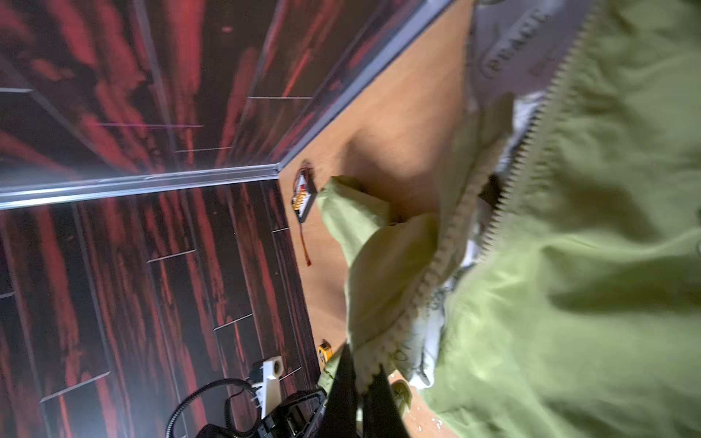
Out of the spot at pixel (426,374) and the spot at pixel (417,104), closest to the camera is the spot at pixel (426,374).
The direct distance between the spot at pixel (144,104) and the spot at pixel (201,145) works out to 0.19 m.
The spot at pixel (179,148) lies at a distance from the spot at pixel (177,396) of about 0.63 m.
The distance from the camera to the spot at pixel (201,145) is 0.52 m.
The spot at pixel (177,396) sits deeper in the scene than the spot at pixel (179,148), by 0.16 m.
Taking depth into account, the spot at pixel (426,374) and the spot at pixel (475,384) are 0.05 m apart.
